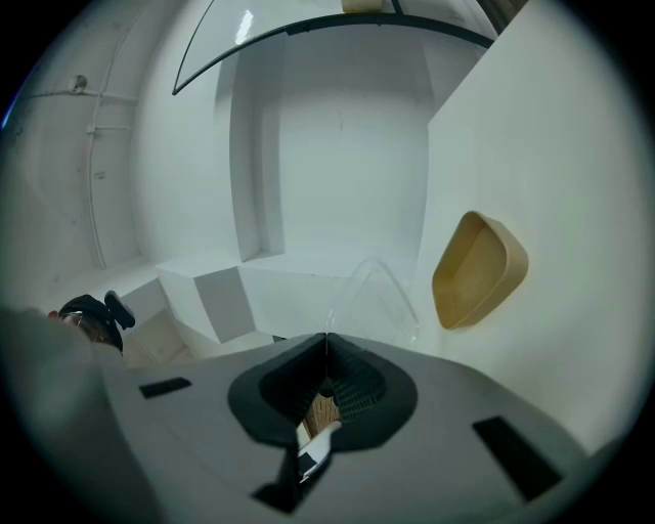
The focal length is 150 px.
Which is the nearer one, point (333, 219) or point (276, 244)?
point (333, 219)

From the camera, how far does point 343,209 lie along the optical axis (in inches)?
24.83

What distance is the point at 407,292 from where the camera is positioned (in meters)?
0.493

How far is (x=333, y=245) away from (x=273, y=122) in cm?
64.4

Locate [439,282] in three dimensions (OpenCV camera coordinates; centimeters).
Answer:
(20.7, 4.2, 25.0)

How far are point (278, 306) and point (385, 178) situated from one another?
70.4 cm

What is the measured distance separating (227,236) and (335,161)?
0.575 meters

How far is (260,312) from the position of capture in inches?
28.02

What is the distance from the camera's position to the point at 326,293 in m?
0.574

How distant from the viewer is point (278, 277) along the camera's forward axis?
60.2cm

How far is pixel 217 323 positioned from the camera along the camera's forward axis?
636 millimetres

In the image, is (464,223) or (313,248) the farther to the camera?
(313,248)

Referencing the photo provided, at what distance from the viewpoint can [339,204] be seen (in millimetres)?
627

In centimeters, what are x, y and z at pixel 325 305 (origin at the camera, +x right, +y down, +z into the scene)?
(-0.9, 17.9, 59.7)

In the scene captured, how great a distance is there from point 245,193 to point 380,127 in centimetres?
64.5

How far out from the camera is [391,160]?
1.700 ft

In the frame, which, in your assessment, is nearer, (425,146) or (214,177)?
(425,146)

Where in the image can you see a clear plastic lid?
(374, 291)
